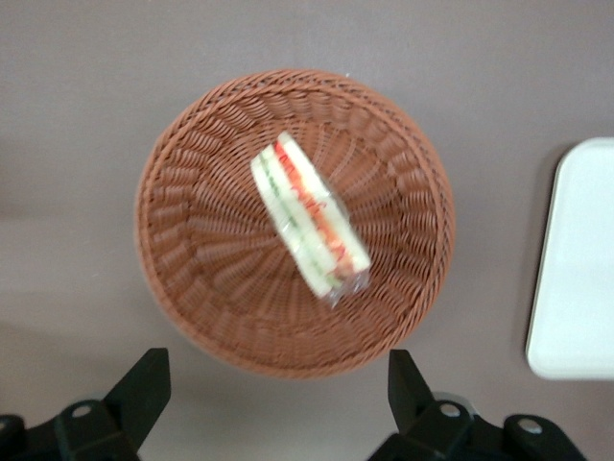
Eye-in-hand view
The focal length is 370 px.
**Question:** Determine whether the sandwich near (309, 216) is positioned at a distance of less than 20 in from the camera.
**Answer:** Yes

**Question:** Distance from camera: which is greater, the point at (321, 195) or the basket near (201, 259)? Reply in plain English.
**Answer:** In terms of distance to the camera, between the point at (321, 195) and the basket near (201, 259) the larger belongs to the basket near (201, 259).

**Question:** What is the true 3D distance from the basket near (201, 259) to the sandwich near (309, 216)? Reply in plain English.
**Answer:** distance from the basket near (201, 259) to the sandwich near (309, 216) is roughly 6.2 in

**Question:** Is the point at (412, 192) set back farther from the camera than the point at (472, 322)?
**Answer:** No

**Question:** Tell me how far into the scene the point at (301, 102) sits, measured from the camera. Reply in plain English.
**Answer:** The depth of the point at (301, 102) is 12.8 in.

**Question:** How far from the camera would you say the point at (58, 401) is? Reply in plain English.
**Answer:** The point at (58, 401) sits 18.0 in from the camera.

